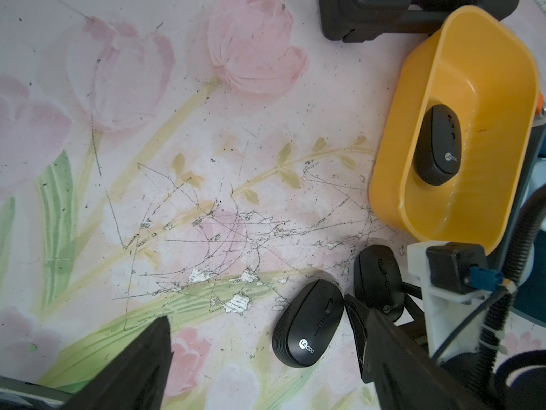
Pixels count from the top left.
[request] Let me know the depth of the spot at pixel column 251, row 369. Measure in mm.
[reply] I'd say 264 mm.
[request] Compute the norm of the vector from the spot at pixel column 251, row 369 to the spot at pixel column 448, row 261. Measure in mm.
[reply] The distance is about 225 mm.
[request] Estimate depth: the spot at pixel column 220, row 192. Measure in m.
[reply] The camera is 0.244 m from the spot at pixel column 220, row 192.
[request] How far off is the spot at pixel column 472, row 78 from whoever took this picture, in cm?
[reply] I'd say 31.7 cm.
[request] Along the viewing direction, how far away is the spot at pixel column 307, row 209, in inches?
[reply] Around 10.7 in.
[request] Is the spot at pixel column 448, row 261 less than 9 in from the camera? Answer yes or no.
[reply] yes
